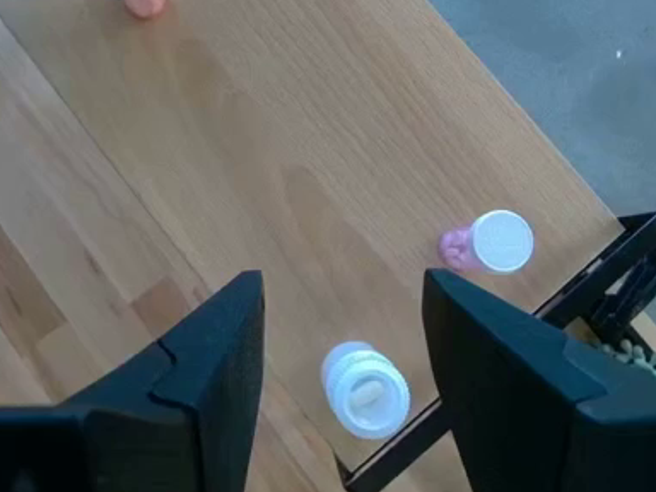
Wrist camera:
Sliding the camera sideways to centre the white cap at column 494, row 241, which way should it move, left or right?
Right
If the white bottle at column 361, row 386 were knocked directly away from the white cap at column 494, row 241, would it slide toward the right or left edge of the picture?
Left
